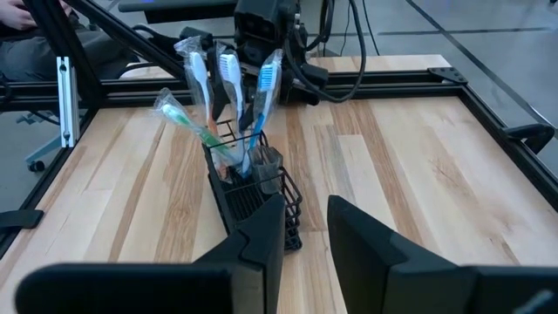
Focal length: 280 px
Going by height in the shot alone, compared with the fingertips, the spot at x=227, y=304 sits lower.
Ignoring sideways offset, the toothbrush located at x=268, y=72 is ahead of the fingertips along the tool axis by 23.8 cm.
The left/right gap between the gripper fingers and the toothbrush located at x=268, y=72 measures 2.4 cm to the left.
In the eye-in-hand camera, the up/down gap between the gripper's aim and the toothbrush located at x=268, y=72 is 3.3 cm up.
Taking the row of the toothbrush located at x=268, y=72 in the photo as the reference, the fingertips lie below it.
